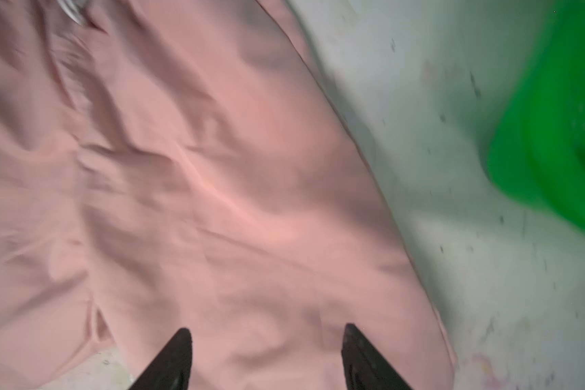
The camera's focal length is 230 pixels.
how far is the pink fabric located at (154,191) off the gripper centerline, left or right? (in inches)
Just about 3.8 inches to the left.
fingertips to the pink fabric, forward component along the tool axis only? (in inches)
Around 5.2 inches to go.
